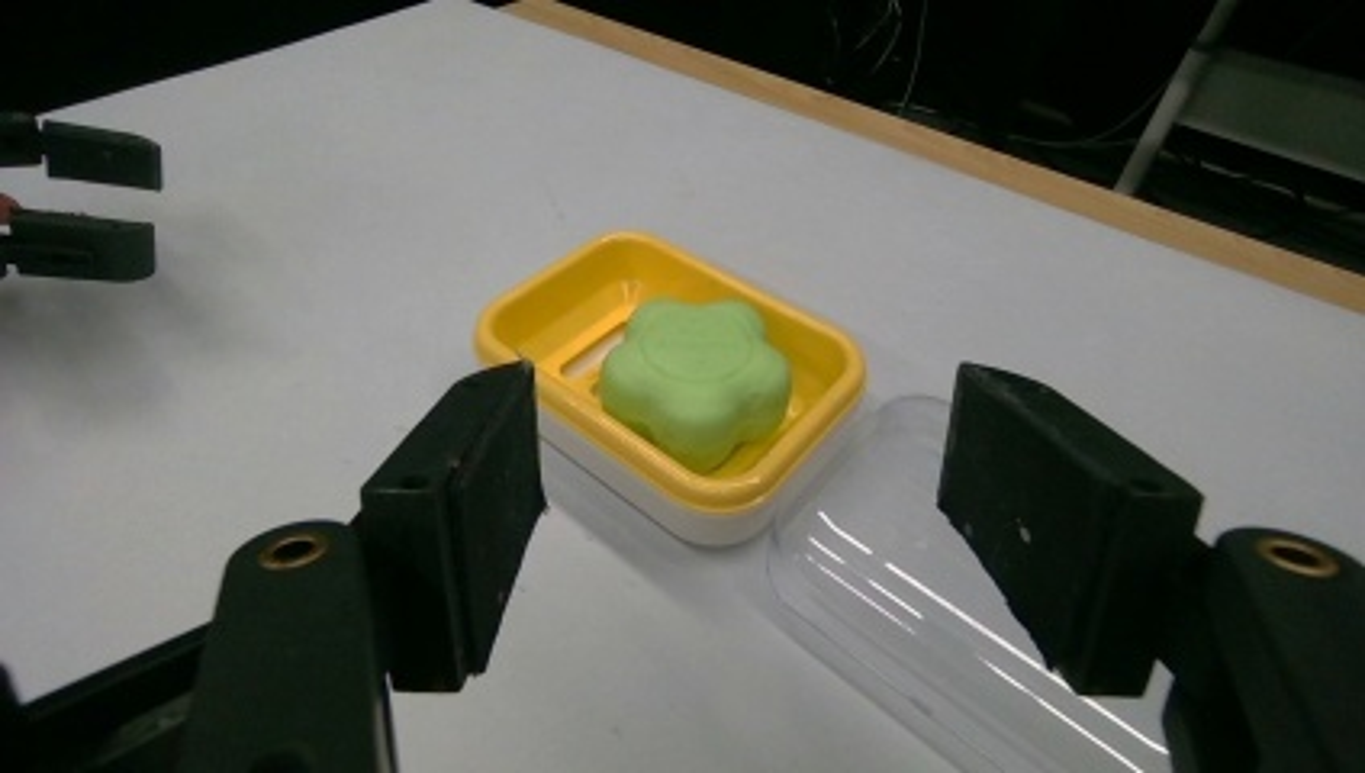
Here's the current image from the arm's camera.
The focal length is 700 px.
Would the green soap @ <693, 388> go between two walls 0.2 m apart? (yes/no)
yes
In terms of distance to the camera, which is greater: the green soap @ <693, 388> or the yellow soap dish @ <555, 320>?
the yellow soap dish
